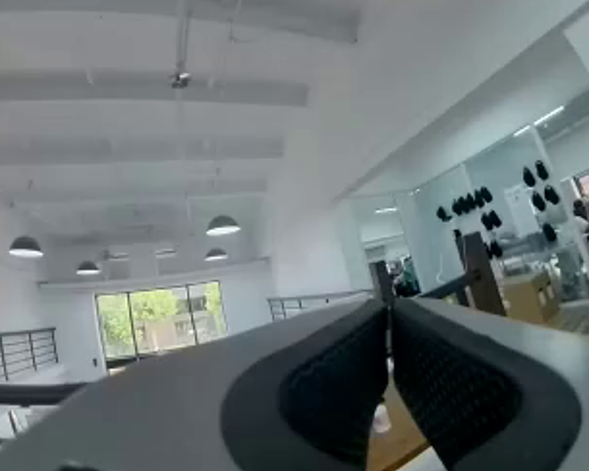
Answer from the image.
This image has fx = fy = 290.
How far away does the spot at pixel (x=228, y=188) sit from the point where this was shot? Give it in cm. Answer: 618.3 centimetres
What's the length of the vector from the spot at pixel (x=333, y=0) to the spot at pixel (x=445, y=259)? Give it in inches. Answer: 163.7 inches
